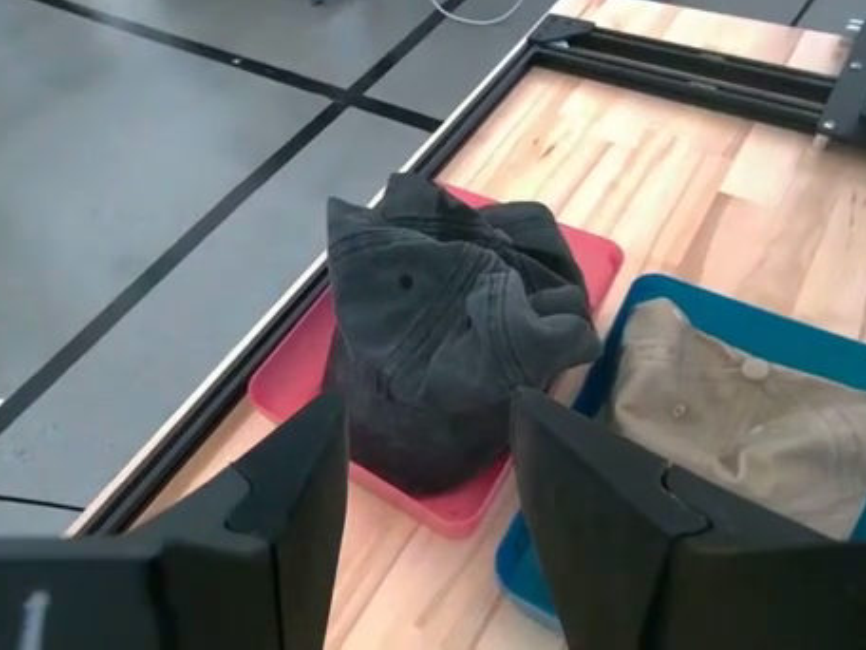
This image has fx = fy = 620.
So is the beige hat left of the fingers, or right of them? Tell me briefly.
Right for the beige hat.

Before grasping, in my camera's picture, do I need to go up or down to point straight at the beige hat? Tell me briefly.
Nudge it down.

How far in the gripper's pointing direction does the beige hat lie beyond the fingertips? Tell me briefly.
About 19.5 cm, forward only.

